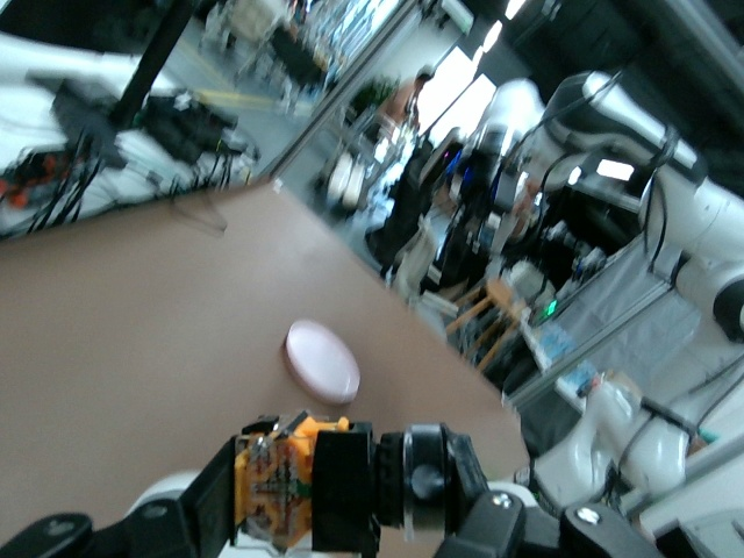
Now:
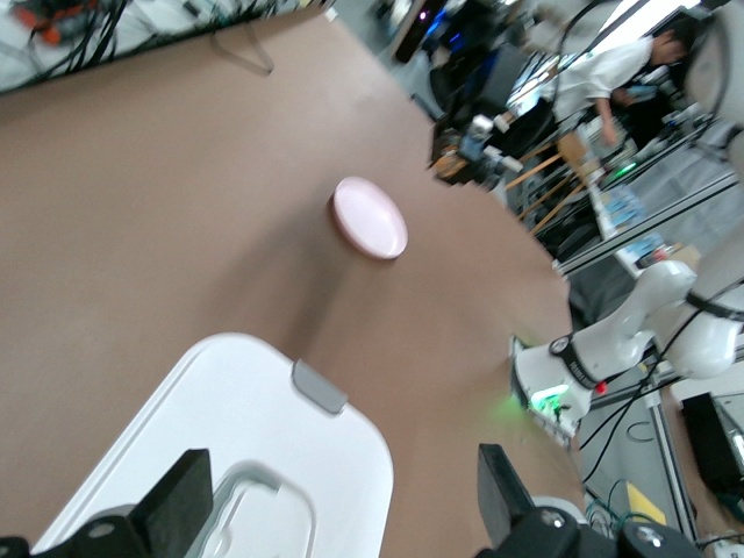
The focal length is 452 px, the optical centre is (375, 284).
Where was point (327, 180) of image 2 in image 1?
[279, 325]
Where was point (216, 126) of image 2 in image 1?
[172, 277]
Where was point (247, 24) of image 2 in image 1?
[203, 192]
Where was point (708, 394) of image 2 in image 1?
[677, 521]
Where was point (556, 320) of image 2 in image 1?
[512, 452]
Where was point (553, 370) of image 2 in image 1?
hidden
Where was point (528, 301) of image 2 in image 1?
[484, 436]
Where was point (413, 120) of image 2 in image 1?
[356, 270]
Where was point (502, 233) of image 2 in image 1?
[449, 370]
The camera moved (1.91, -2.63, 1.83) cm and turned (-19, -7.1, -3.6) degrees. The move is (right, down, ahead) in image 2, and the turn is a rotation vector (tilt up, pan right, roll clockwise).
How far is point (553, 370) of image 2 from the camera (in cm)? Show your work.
Match in image 1: hidden, so can't triangulate
Depth: about 100.2 cm
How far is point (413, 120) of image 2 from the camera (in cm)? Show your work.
Match in image 1: (356, 270)
Lens distortion: small
Corrected for the turn = (356, 270) rotated by (19, 7.1, 3.6) degrees = (419, 113)
Shift in y = 113 - 120 = -7 px, too small to triangulate
Depth: about 141.0 cm
